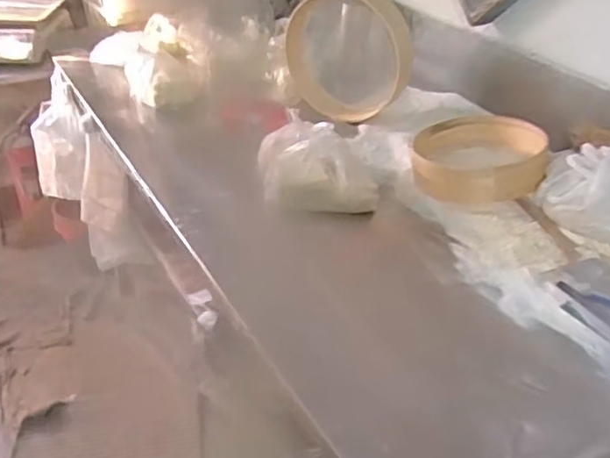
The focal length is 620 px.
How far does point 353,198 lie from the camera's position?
1.13 metres

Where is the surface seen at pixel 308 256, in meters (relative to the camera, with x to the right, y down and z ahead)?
(0.007, 0.047, 1.054)

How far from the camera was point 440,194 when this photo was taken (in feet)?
3.84

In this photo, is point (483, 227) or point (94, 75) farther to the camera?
point (94, 75)

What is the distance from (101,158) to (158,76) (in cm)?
24.4

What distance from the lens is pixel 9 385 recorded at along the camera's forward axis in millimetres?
1829

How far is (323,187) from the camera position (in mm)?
1123

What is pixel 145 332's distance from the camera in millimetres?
2024

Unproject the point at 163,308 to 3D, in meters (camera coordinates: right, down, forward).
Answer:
(-0.472, 0.265, 2.083)

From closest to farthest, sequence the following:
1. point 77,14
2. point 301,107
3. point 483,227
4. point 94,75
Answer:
1. point 483,227
2. point 301,107
3. point 94,75
4. point 77,14

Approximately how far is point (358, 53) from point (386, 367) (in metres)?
1.07

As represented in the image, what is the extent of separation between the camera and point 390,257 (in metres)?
1.04

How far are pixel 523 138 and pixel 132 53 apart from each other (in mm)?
950

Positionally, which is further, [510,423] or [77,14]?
[77,14]

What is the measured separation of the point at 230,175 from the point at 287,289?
14.70 inches

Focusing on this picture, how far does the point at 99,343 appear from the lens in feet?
6.53

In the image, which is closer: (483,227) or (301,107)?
(483,227)

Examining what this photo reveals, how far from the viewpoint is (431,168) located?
46.45 inches

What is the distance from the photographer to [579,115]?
3.929ft

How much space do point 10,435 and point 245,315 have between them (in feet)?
3.60

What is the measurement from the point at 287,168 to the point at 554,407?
1.945 ft

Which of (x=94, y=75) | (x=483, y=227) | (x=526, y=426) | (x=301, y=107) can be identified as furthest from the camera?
(x=94, y=75)

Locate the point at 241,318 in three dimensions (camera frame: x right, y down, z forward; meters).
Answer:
(-0.095, 0.133, 0.934)
